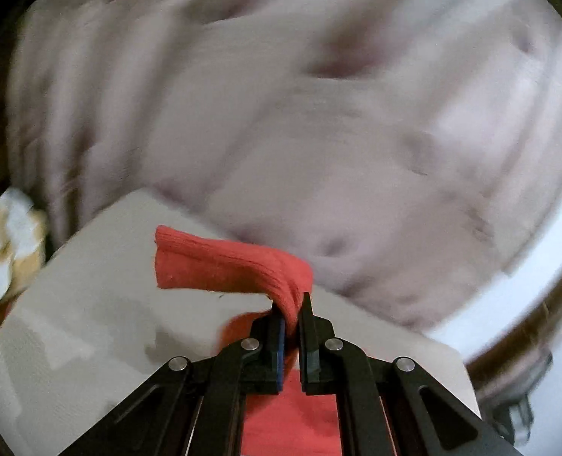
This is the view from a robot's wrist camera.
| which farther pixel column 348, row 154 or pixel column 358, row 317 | pixel column 358, row 317 |
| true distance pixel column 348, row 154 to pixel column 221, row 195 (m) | 0.216 |
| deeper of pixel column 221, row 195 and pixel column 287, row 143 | pixel column 221, row 195 |
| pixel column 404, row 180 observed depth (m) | 0.355 |
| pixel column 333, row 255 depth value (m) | 0.451 |
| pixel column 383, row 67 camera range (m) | 0.240 |
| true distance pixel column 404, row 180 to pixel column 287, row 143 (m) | 0.210 |
